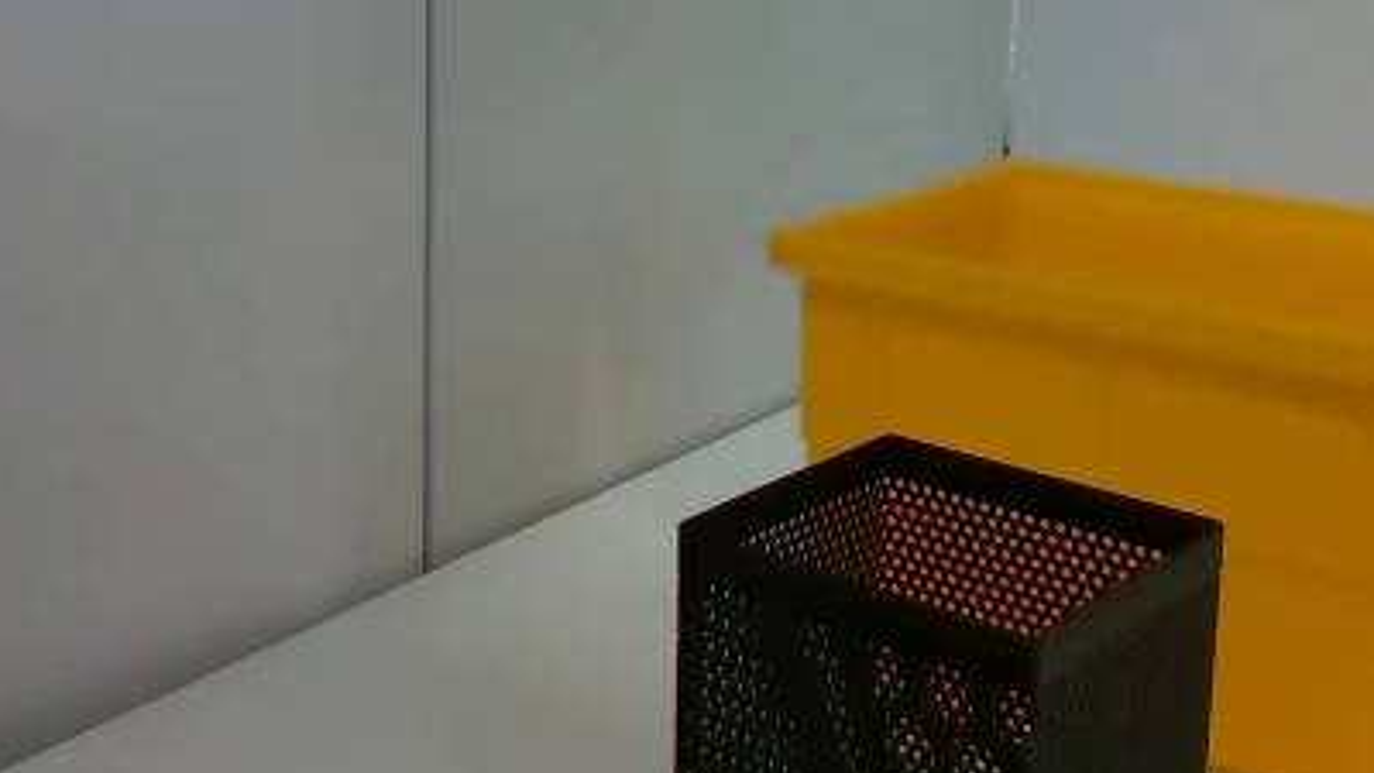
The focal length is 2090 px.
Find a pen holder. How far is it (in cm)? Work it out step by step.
Pixel: (946, 651)
Opposite edges: (677, 695), (1206, 704)
Span in pixels = sqrt((1206 - 677)**2 + (704 - 695)**2) = 529 px
Real span ~ 9.3 cm
Depth = focal length * real span / span in pixels = 2090 * 9.3 / 529 = 36.7 cm
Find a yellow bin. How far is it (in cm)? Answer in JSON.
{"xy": [1365, 389], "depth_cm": 45.8}
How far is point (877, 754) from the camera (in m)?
0.355
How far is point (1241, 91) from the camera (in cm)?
87.0
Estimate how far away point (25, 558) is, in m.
0.523
